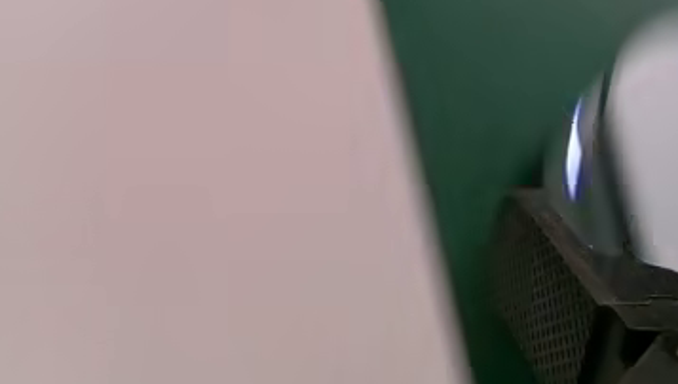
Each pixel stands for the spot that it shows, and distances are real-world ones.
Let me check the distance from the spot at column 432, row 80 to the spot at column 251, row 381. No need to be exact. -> ~14 centimetres.
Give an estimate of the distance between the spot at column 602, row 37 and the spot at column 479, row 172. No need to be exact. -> ~7 centimetres.
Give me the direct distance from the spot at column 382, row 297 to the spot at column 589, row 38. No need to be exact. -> ~13 centimetres.
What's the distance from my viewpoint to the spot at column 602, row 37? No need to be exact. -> ~35 centimetres.
